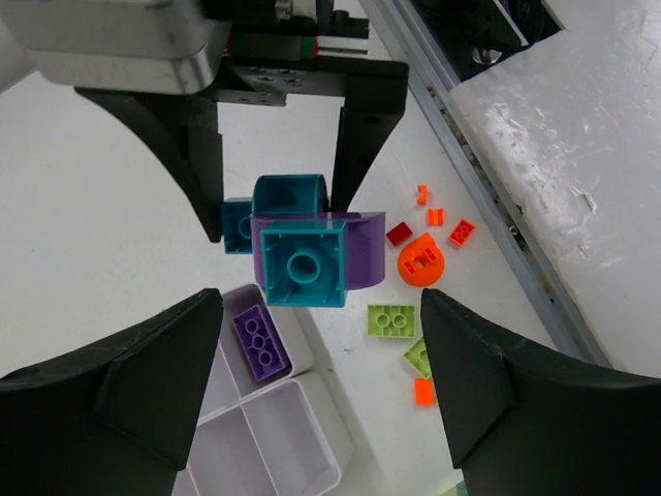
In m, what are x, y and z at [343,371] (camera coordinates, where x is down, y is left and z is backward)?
(0.121, -0.010, -0.415)

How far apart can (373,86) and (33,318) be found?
57.5 centimetres

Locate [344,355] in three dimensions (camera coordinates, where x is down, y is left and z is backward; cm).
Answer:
(10.5, -1.1, -41.7)

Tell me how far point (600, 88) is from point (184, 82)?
0.448 metres

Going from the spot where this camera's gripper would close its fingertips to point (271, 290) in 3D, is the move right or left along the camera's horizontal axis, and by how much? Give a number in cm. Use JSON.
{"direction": "left", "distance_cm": 1.9}

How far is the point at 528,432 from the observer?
6.7 cm

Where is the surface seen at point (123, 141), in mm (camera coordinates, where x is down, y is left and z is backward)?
(-150, 279, -533)

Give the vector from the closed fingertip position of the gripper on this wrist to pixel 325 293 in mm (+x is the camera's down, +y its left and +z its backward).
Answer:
(0, -3, -12)

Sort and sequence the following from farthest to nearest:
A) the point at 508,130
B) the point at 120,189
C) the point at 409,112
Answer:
1. the point at 120,189
2. the point at 409,112
3. the point at 508,130

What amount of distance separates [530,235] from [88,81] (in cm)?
39.6

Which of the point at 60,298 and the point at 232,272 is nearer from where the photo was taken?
the point at 232,272

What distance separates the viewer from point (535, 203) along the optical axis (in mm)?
395

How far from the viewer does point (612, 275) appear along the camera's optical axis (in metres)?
0.368

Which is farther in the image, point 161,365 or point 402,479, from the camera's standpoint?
point 402,479

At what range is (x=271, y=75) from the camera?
145 mm

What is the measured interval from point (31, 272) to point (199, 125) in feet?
1.593

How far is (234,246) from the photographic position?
24.3 centimetres

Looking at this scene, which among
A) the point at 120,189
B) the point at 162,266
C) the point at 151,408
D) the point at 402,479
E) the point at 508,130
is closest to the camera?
the point at 151,408

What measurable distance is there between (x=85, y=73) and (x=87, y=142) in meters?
0.549

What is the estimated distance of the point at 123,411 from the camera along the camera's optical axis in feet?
0.269

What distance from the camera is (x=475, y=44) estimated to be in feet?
1.424

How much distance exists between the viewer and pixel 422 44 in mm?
457

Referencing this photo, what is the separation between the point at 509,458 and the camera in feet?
0.246

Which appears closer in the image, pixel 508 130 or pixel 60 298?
pixel 508 130

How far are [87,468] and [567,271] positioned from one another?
40.5 centimetres

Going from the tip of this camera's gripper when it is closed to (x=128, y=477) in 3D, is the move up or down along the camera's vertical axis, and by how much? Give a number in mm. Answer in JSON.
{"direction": "down", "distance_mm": 31}

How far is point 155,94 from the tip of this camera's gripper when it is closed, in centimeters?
9.9
